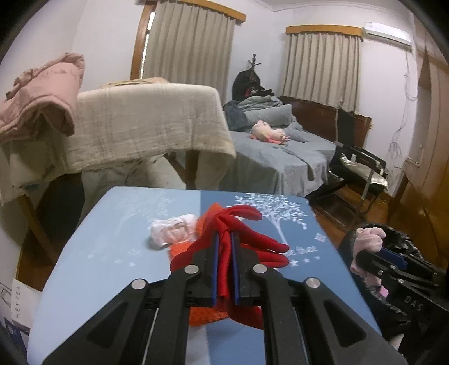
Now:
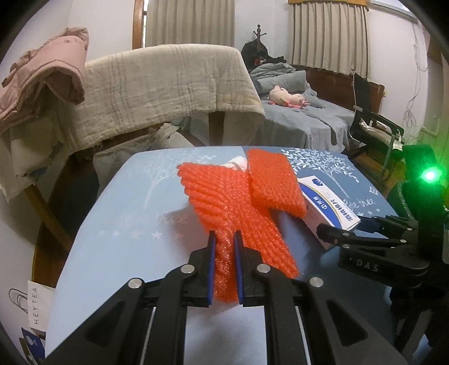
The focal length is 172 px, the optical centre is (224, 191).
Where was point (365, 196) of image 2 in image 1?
[307, 243]
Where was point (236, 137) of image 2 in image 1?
[207, 174]
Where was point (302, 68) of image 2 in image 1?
[292, 100]
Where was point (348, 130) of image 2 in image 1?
[328, 165]
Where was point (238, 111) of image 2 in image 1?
[210, 151]
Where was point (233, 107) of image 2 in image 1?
[205, 148]
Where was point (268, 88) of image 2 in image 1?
[253, 121]
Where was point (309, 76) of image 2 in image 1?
[298, 108]
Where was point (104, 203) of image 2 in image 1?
[84, 230]
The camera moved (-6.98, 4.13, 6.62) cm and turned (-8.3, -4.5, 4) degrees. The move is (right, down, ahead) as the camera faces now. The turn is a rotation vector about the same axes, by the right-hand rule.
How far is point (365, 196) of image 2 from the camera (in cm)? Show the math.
Match in image 1: (307, 243)
Lens distortion: too large to triangulate
Estimated depth ≈ 25.8 cm
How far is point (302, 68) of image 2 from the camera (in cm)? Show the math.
Match in image 1: (292, 100)
Lens distortion: too large to triangulate
Estimated depth ≈ 215.8 cm
